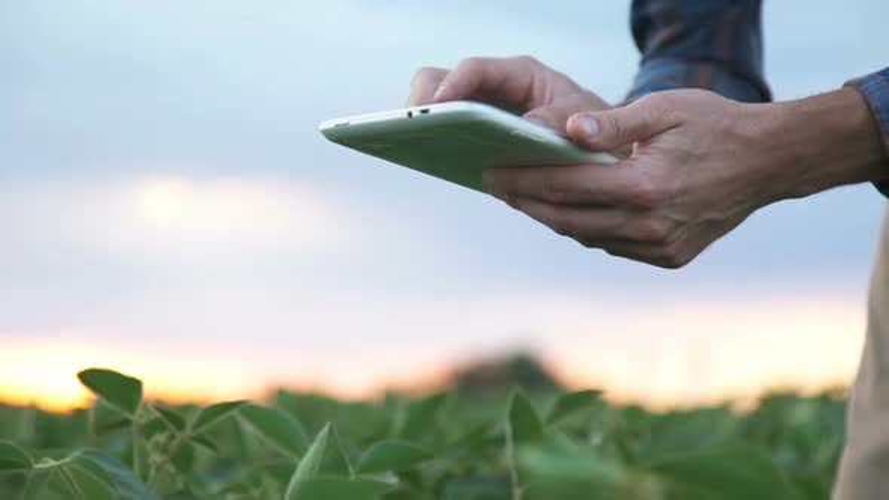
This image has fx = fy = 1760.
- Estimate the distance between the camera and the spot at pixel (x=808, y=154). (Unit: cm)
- In this image, the depth of the spot at pixel (x=808, y=154) is roughly 98 centimeters.
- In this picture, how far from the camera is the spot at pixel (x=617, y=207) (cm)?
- As far as I can tell, the spot at pixel (x=617, y=207) is 98 centimeters from the camera.
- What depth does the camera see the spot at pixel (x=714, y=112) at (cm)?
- In this image, the depth of the spot at pixel (x=714, y=112) is roughly 97 centimeters.
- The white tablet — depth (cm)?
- Along the camera's viewing axis, the white tablet is 89 centimeters out.
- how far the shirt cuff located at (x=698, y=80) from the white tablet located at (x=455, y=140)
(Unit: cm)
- From the shirt cuff located at (x=698, y=80) to the white tablet located at (x=455, y=140) it is 48 centimeters.
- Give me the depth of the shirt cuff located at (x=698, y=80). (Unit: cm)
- From the viewpoint of this photo, the shirt cuff located at (x=698, y=80) is 134 centimeters away.
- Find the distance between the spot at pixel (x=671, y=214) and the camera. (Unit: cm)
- The range from the camera to the spot at pixel (x=671, y=214) is 99 centimeters.
